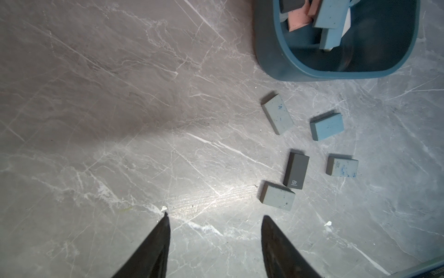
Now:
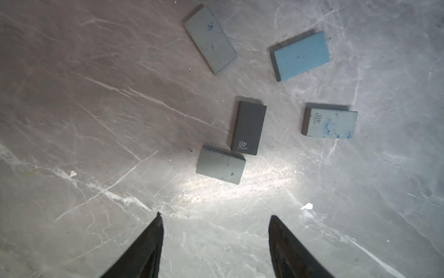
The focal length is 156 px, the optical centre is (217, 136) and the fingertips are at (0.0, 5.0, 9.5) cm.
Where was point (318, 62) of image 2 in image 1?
[338, 130]
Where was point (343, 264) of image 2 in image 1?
[349, 265]
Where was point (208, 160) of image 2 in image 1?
[271, 194]
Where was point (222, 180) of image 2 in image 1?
[279, 208]
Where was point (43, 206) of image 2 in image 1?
[131, 238]
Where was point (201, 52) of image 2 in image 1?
[273, 121]
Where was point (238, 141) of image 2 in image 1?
[292, 180]
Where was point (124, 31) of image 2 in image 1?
[220, 102]
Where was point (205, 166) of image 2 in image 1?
[269, 198]
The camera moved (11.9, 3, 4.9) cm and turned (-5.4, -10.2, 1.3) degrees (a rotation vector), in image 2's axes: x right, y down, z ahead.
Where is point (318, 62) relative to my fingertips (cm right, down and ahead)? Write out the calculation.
Same point in image 1: (338, 130)
Lens distortion: small
With the camera's turn undone = (338, 130) rotated by (5.4, 10.2, -1.3) degrees = (392, 109)
Shift in x = 392 − 318 = 74 px
Pixels from centre = 392 − 217 = 175 px
Depth = (focal length × move right − pixels from centre × move ahead) ÷ shift = (156 × 11.9 − 175 × 4.9) ÷ 74 = (1856.4 − 857.5) ÷ 74 = 998.9 ÷ 74 = 13.5 cm
Right of the camera ≈ 8.8 cm
Down from the camera ≈ -6.0 cm
Offset = (right, down, depth) − fingertips = (8.8, -6.0, 13.5) − (0.0, 5.0, 9.5) = (8.8, -11.0, 4.0) cm
Between the fingers? no
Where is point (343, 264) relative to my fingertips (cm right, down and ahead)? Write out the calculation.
Same point in image 1: (349, 265)
Lens distortion: small
With the camera's turn undone = (349, 265) rotated by (5.4, 10.2, -1.3) degrees = (395, 259)
Shift in x = 395 − 343 = 52 px
Pixels from centre = 395 − 217 = 178 px
Depth = (focal length × move right − pixels from centre × move ahead) ÷ shift = (156 × 11.9 − 178 × 4.9) ÷ 52 = (1856.4 − 872.2) ÷ 52 = 984.2 ÷ 52 = 18.9 cm
Right of the camera ≈ 15.5 cm
Down from the camera ≈ 14.6 cm
Offset = (right, down, depth) − fingertips = (15.5, 14.6, 18.9) − (0.0, 5.0, 9.5) = (15.5, 9.6, 9.4) cm
Between the fingers? no
